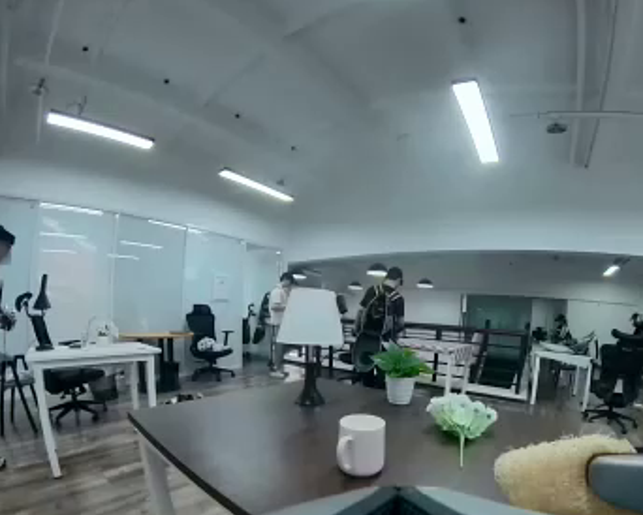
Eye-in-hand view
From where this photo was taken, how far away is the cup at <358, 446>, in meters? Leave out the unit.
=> 0.387
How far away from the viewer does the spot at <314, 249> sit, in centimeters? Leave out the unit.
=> 538.1
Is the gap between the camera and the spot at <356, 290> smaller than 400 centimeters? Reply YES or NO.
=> NO.
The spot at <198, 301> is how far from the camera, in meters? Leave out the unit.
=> 4.556
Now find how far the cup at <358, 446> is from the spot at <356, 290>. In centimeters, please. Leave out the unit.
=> 519.0
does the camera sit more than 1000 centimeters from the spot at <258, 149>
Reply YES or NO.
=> NO.
